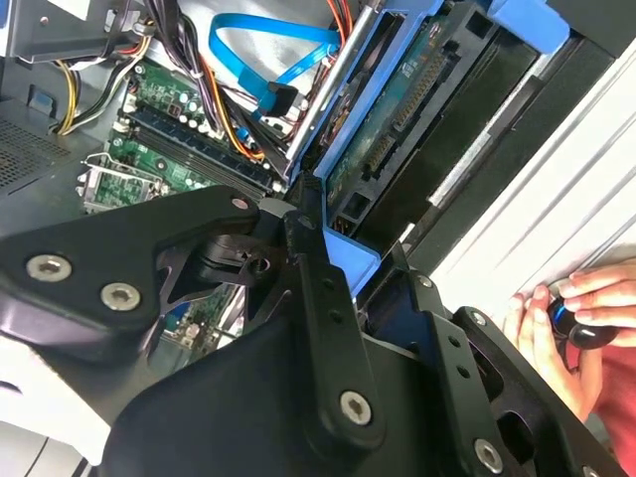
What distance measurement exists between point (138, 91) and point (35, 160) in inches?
3.96

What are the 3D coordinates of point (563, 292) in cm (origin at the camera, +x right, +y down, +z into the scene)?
(26.1, 6.0, 41.1)

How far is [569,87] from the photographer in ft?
0.574

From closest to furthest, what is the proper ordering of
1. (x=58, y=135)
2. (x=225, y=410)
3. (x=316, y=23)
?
(x=225, y=410)
(x=316, y=23)
(x=58, y=135)

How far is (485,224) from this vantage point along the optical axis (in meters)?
0.405

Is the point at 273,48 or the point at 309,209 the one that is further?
the point at 273,48

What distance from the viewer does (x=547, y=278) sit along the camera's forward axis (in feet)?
1.410

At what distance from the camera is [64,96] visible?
1.177ft

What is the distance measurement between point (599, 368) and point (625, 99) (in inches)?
11.98

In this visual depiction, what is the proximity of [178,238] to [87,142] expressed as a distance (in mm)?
344

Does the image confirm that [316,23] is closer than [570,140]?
Yes

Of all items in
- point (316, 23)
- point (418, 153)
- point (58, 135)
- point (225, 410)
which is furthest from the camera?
point (58, 135)

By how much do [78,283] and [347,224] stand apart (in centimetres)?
8.5

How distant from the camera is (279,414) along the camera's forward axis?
0.066 meters

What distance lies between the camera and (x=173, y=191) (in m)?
0.387

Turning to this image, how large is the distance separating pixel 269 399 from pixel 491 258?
407 millimetres

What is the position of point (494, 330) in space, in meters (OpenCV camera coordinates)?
(0.053, 0.028, 0.117)

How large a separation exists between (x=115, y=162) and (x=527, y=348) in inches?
18.45

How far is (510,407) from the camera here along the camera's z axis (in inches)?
3.99

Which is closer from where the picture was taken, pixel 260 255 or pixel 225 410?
pixel 225 410

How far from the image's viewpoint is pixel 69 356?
6.4 centimetres

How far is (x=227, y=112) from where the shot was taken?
30.1cm

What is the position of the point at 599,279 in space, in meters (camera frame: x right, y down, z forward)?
(0.281, 0.044, 0.386)
